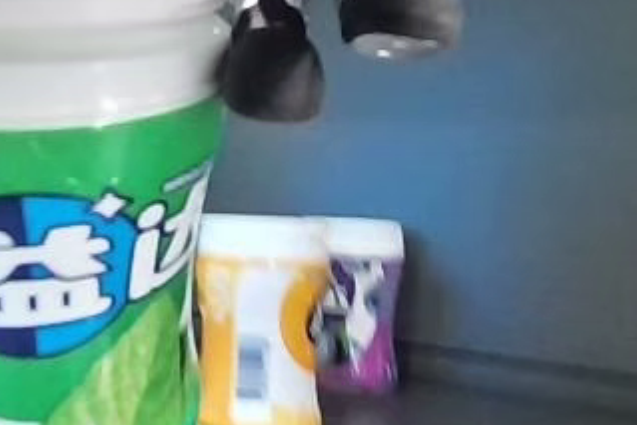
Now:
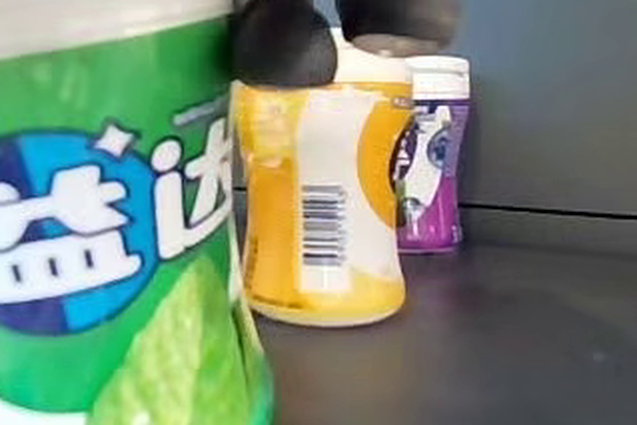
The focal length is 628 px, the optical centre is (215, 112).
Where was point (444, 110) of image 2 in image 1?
[378, 268]
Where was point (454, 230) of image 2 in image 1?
[388, 370]
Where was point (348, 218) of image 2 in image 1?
[272, 364]
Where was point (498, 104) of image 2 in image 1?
[434, 258]
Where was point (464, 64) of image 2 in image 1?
[399, 226]
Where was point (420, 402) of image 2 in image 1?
out of view
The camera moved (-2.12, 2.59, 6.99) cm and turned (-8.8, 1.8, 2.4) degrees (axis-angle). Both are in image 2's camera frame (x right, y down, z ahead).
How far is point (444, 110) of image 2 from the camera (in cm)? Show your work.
Match in image 1: (378, 268)
Lens distortion: small
With the camera's turn undone = (378, 268) rotated by (8.8, -1.8, -2.4) degrees = (358, 162)
Disparity in x = 358 - 444 = -86 px
Pixels from centre = 358 - 215 = 143 px
Depth = (focal length · move right - pixels from centre · move ahead) / disparity = (628 · (-2.12) - 143 · 6.99) / (-86) = (-1331.36 - 999.57) / (-86) = -2330.93 / (-86) = 27.1 cm
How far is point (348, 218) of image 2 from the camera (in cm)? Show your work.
Match in image 1: (272, 364)
Lens distortion: small
With the camera's turn undone = (272, 364) rotated by (8.8, -1.8, -2.4) degrees = (258, 255)
Disparity in x = 258 - 348 = -90 px
Pixels from centre = 258 - 215 = 43 px
Depth = (focal length · move right - pixels from centre · move ahead) / disparity = (628 · (-2.12) - 43 · 6.99) / (-90) = (-1331.36 - 300.57) / (-90) = -1631.93 / (-90) = 18.1 cm
